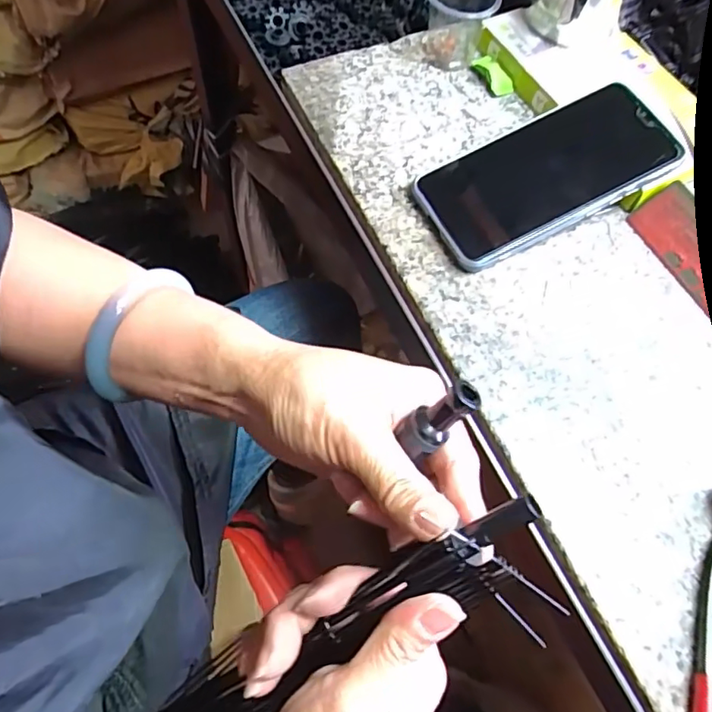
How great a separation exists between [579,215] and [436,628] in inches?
9.83

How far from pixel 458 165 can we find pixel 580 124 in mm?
82

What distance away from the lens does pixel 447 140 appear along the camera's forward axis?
1.259 feet

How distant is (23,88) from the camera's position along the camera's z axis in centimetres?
104.6

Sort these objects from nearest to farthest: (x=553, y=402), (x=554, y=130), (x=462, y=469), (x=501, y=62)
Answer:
(x=462, y=469) → (x=553, y=402) → (x=554, y=130) → (x=501, y=62)

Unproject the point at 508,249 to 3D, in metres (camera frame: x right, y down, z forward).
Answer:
(0.091, -0.063, 0.333)

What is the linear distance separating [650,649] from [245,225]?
0.739 metres

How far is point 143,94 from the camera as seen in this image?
3.742 feet

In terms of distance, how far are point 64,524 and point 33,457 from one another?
3.4cm

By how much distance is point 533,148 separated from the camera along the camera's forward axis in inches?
13.88

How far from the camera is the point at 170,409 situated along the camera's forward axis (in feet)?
1.388

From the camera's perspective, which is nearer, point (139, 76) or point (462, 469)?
point (462, 469)

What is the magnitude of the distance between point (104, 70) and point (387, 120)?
89.1 centimetres

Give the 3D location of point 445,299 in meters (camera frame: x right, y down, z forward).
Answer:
(0.052, -0.033, 0.329)

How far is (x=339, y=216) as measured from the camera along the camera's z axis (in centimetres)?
85.9

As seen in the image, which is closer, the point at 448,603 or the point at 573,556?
the point at 448,603

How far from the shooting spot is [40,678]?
173 mm

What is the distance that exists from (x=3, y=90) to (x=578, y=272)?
1.144 meters

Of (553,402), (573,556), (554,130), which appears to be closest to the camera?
(573,556)

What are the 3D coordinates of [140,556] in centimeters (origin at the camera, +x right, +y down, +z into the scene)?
(-9.1, 8.4, 23.6)

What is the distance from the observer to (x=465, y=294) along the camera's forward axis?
1.090ft

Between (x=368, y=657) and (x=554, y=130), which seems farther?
(x=554, y=130)

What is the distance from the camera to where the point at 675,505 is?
0.288 meters
